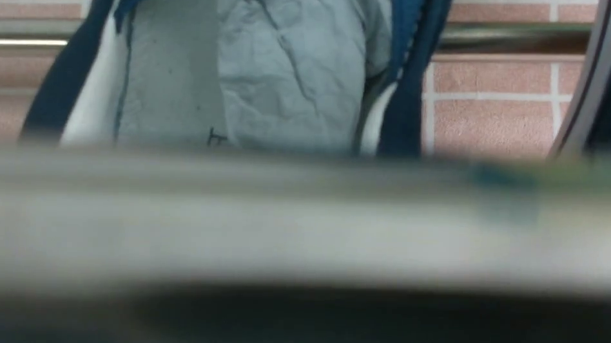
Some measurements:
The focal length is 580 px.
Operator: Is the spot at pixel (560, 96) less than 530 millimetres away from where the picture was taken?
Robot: Yes.
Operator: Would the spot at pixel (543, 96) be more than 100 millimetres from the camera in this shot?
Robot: Yes.
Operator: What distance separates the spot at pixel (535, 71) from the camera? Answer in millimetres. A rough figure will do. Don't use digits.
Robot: Two hundred thirty-seven millimetres.
